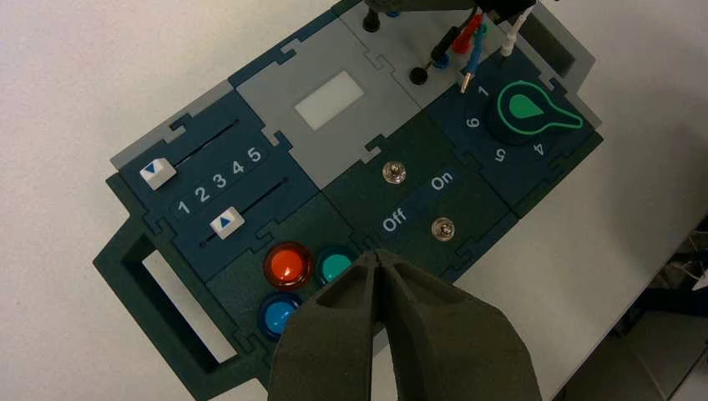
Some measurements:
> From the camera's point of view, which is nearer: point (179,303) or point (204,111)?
point (204,111)
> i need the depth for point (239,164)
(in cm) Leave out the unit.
25.5
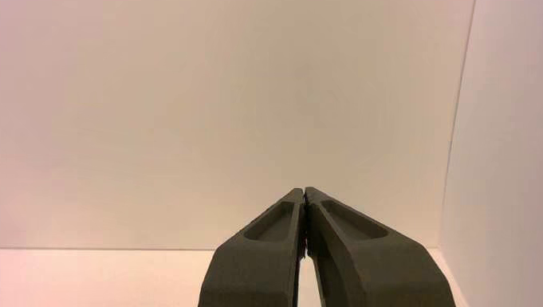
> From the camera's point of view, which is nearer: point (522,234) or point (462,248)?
point (522,234)
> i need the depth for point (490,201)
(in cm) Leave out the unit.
47.8
